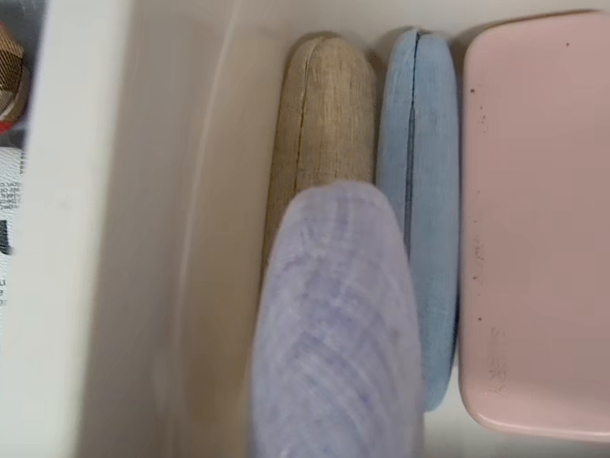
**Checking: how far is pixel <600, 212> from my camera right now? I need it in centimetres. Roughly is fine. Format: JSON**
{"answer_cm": 16}

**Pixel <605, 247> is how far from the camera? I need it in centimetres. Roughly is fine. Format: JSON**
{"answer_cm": 16}

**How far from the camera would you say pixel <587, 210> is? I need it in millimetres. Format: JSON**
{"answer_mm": 161}

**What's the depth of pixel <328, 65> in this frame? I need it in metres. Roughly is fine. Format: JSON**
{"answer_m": 0.19}

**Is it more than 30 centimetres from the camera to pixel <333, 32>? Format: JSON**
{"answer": false}

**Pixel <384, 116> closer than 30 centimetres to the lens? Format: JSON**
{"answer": true}

